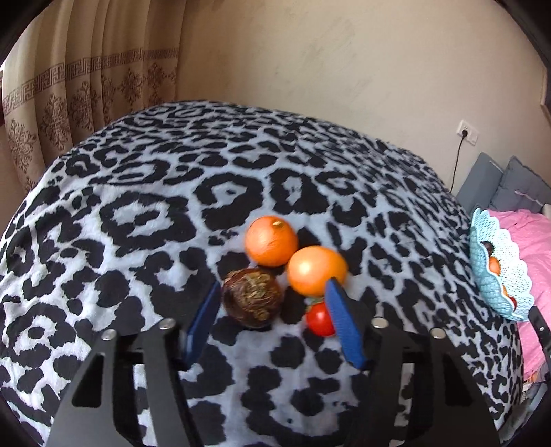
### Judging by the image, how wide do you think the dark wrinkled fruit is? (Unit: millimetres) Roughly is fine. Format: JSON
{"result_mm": 42}

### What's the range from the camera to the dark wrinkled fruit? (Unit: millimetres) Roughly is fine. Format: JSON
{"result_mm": 124}

